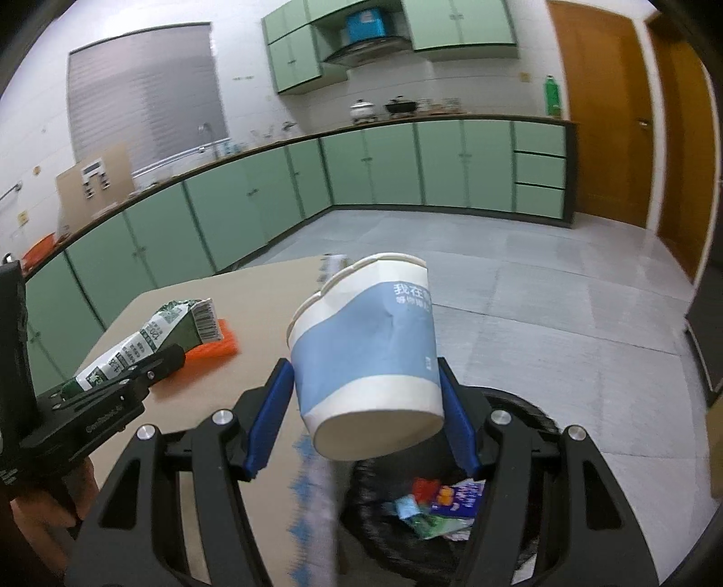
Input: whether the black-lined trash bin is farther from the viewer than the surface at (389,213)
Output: Nope
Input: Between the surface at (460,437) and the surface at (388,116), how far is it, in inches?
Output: ~109.8 inches
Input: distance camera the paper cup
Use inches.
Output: ~3.7 inches
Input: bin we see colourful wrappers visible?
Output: Yep
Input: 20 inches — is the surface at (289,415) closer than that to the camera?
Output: Yep
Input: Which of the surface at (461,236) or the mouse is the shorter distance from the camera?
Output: Not visible
